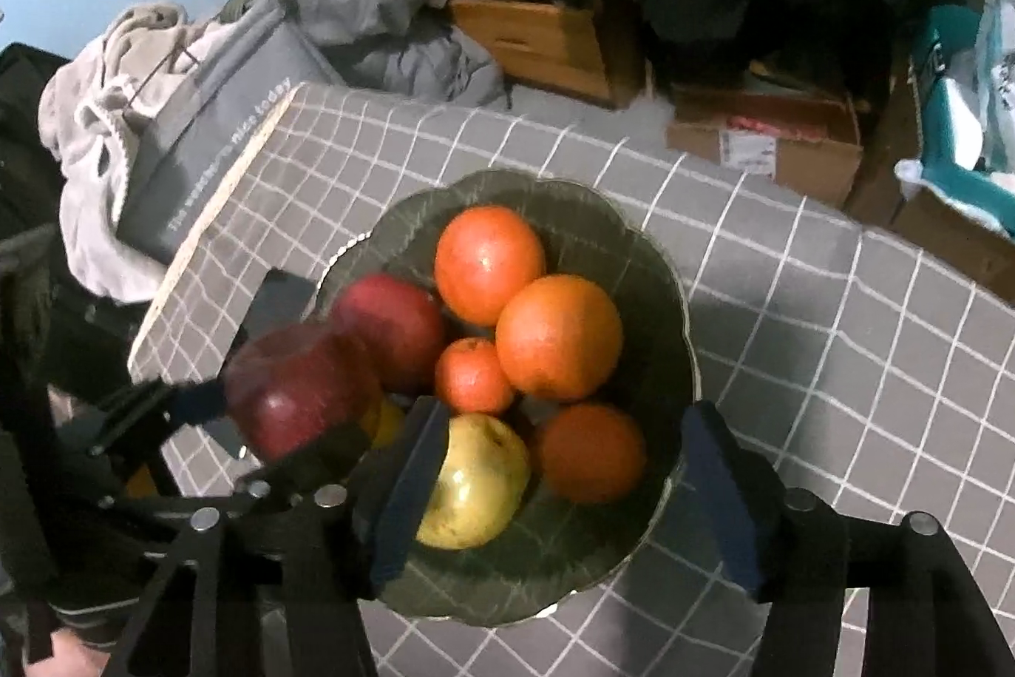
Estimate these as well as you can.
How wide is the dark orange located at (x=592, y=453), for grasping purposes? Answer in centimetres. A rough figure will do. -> About 5cm.
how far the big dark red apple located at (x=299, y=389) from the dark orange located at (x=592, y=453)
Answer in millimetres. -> Approximately 124mm.
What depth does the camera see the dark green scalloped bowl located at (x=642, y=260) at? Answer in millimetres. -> It's 217mm away.
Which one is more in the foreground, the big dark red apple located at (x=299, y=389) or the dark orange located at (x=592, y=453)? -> It looks like the big dark red apple is nearer.
